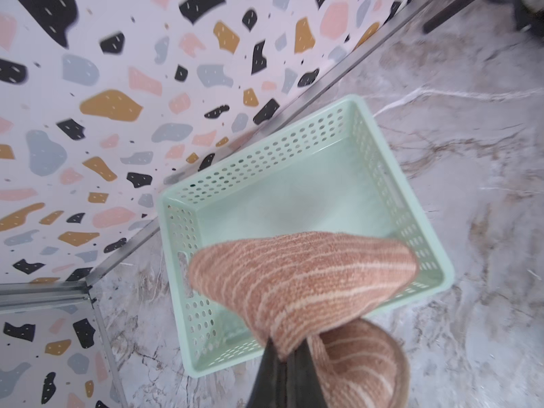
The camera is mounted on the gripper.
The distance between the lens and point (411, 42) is 37 centimetres.
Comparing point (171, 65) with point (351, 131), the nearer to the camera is point (171, 65).
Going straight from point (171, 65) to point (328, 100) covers 25 centimetres.
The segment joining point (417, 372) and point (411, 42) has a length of 47 centimetres.
